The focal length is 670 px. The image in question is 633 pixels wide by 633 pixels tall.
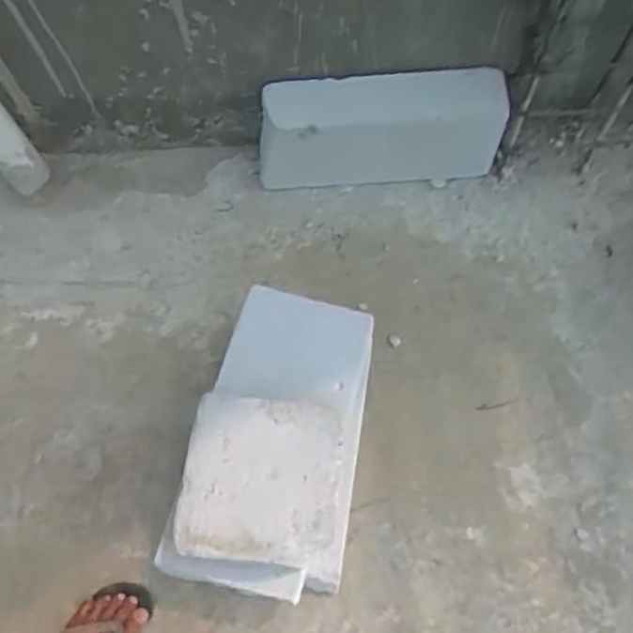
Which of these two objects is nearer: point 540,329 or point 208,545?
point 208,545

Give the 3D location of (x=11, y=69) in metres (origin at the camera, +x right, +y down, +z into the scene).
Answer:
(-0.491, -0.399, 1.083)

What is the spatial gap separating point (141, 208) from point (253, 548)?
760 mm

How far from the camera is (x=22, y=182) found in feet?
4.134

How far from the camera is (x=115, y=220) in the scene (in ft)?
4.317

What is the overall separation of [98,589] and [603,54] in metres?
1.212

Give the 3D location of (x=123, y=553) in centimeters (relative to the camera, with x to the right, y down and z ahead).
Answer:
(-32.0, 39.4, 111.6)

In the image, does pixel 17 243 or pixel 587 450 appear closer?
pixel 587 450

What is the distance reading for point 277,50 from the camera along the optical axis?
1.116m

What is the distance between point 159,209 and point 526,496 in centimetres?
85.4

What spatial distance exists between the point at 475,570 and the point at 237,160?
88.9 centimetres

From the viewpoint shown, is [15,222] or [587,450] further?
[15,222]

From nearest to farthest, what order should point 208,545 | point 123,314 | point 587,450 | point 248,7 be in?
point 208,545
point 248,7
point 587,450
point 123,314

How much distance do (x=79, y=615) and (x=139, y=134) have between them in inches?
34.37

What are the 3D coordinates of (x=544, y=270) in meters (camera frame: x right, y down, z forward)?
(0.422, -0.086, 1.245)

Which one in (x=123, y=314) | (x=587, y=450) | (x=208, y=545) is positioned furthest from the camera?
(x=123, y=314)

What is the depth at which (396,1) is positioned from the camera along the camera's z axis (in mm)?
1073

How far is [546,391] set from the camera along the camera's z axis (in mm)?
1165

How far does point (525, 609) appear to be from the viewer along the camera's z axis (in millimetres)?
1042

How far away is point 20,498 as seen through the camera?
1154mm

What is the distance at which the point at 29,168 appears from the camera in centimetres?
122.0

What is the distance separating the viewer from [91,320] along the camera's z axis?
1.268 m

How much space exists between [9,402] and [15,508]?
190 mm
